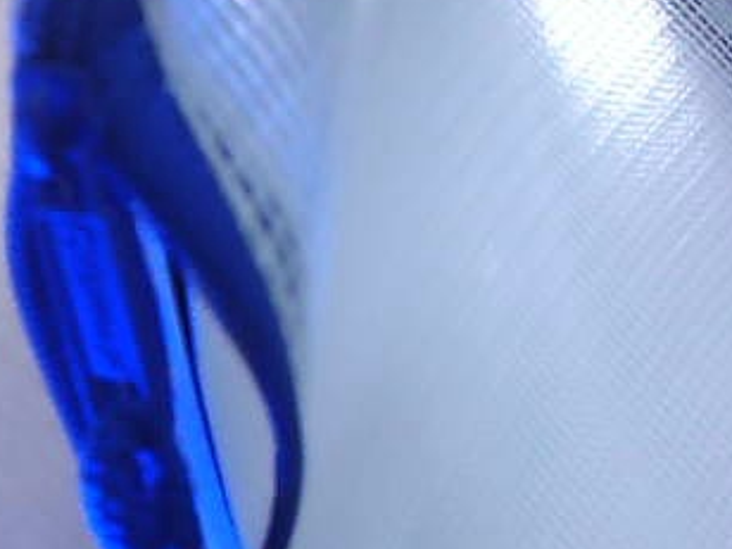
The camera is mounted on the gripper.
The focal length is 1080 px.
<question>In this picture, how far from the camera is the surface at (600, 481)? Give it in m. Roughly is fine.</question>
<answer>Its depth is about 0.25 m.</answer>
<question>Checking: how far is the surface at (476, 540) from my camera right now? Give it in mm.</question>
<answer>I'd say 237 mm.</answer>
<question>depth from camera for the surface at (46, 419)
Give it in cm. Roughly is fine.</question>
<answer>Roughly 24 cm.</answer>
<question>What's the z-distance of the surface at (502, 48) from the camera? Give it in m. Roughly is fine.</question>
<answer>Its depth is about 0.28 m.</answer>
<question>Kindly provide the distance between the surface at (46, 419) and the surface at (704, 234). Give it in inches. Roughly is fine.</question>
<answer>7 in</answer>
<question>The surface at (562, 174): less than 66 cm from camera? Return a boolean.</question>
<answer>true</answer>
